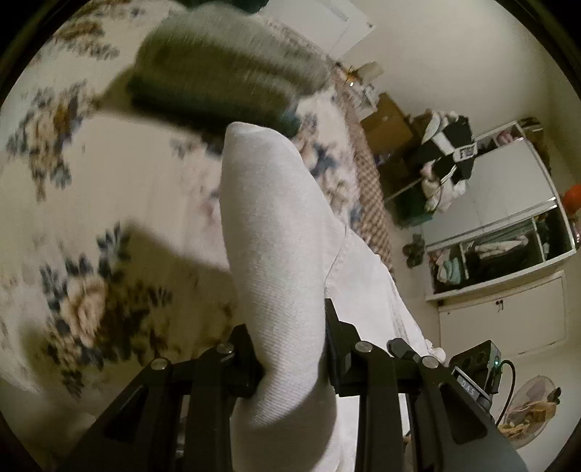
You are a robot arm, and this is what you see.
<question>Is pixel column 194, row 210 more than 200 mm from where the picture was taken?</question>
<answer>Yes</answer>
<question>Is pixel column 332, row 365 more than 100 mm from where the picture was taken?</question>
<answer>No</answer>
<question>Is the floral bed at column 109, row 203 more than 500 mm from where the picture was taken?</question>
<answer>No</answer>
